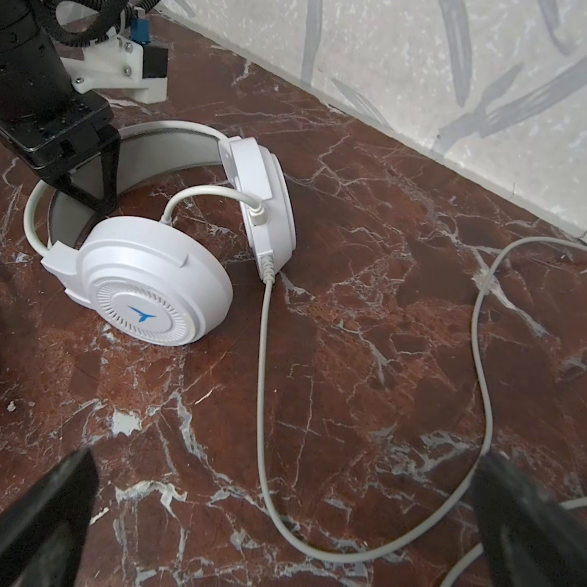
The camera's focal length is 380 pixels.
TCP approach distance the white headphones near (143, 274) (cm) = 12
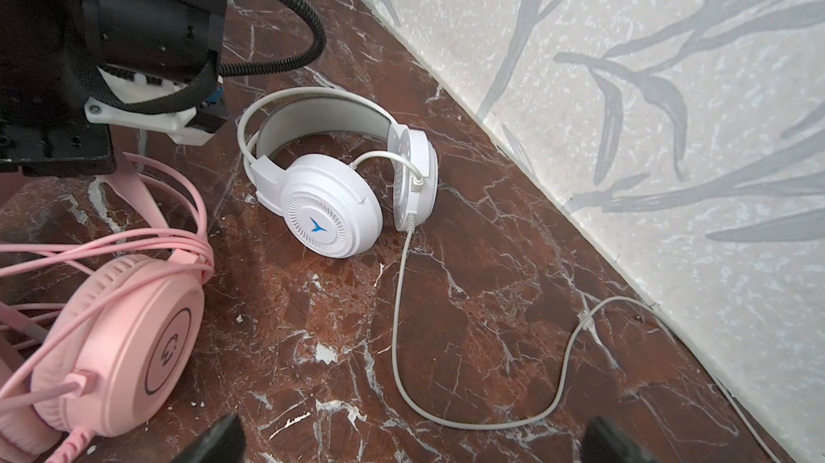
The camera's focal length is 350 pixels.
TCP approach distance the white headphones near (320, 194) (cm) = 20
